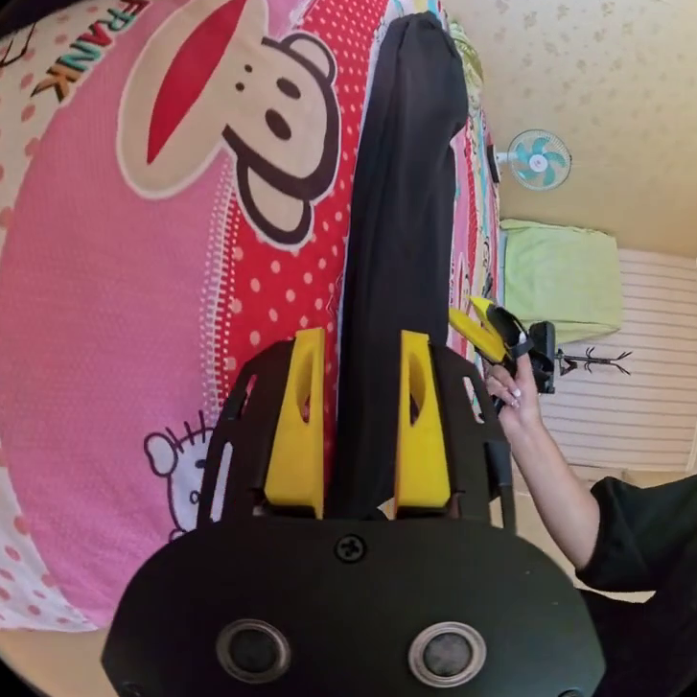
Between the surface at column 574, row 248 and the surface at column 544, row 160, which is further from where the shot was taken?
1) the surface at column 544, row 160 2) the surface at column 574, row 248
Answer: 2
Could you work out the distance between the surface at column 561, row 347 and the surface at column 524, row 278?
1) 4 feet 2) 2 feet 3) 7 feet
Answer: 2
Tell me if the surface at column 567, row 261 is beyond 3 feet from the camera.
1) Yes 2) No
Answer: 1
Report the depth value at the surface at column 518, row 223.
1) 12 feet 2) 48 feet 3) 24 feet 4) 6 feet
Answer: 4
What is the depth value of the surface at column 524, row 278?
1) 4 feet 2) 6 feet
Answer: 2
